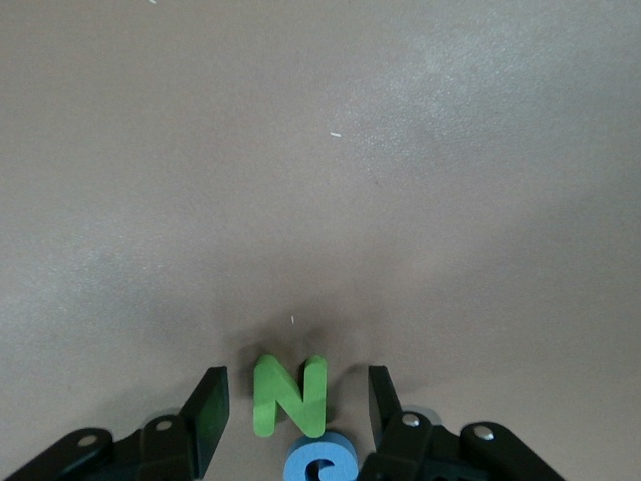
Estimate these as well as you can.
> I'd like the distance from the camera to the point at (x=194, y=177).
about 157 millimeters
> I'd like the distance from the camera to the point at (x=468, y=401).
about 166 millimeters
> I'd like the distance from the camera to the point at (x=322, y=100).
about 154 millimeters
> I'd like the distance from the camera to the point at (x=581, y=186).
about 158 millimeters
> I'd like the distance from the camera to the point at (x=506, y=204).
about 158 millimeters
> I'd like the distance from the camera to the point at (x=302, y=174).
about 157 millimeters
